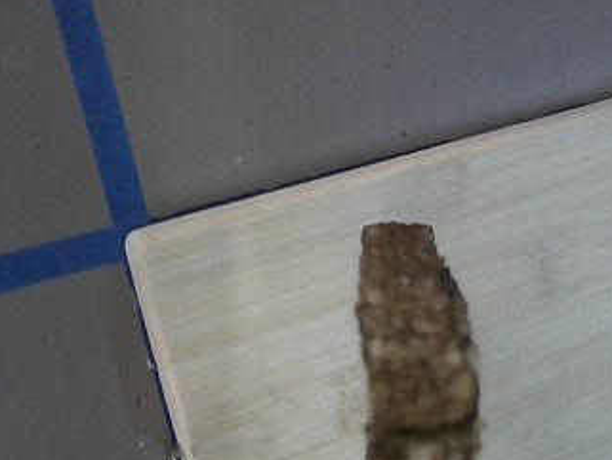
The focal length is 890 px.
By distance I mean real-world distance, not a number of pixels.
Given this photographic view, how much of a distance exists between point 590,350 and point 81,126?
0.577ft

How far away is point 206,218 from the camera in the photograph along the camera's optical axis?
24.6 centimetres

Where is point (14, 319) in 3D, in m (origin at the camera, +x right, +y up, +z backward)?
(-0.077, -0.024, -0.241)

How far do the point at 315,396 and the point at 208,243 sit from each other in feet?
0.181

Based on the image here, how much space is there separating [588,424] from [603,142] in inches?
3.74

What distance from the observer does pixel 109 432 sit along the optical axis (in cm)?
25.3

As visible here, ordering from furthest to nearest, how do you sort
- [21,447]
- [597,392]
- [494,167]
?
[597,392], [494,167], [21,447]

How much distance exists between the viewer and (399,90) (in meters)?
0.270

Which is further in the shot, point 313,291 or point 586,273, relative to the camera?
point 586,273

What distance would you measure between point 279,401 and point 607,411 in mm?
118

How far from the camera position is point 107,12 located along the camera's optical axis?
9.40 inches

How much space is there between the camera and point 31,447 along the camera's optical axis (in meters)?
0.246

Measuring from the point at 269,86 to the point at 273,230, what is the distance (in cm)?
4.1

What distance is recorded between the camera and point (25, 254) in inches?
9.44

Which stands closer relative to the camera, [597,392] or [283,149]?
[283,149]

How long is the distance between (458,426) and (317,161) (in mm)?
157

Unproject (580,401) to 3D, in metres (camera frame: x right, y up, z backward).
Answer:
(0.092, -0.058, -0.291)

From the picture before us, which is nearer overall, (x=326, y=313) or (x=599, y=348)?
(x=326, y=313)

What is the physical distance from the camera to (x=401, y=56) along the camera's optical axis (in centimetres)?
26.8

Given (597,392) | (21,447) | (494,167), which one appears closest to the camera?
(21,447)

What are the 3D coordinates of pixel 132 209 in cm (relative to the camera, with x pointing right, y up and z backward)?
(-4.7, 0.6, -24.7)

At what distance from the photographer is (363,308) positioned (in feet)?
0.390

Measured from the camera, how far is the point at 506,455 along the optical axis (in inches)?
11.09
